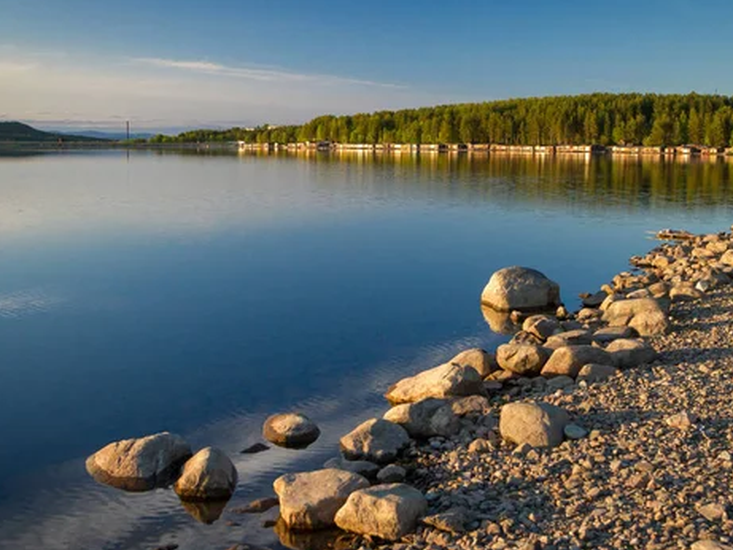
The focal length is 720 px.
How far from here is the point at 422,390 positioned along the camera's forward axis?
12612 millimetres

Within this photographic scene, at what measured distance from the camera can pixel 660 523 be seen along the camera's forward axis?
24.3 feet

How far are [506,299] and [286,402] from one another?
28.9 ft

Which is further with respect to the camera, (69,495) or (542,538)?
(69,495)

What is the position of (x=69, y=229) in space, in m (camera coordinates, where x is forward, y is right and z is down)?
(36.61, -14.94, -2.28)

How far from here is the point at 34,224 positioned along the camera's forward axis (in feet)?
126

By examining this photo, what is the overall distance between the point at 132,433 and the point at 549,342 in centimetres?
805

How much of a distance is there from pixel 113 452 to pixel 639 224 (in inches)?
1401

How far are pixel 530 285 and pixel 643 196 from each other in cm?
4178

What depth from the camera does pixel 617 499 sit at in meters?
7.98

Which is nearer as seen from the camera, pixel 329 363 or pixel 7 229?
pixel 329 363

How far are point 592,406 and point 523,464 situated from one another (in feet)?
7.41

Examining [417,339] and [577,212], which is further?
[577,212]

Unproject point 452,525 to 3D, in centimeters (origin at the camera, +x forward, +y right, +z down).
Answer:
(782, 93, 271)

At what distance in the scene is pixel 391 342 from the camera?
56.7 feet

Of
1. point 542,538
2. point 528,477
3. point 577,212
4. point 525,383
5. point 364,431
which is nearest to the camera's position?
point 542,538

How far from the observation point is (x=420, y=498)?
8.38 meters

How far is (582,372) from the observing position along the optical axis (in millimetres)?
12331

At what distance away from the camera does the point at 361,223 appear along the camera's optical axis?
4151cm

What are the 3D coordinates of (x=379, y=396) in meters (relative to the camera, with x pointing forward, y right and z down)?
(13.54, 0.24, 2.28)

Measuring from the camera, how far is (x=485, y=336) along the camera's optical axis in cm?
1787

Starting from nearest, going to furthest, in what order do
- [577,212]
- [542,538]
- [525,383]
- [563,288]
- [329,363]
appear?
[542,538], [525,383], [329,363], [563,288], [577,212]

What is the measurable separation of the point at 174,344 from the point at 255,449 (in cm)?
641
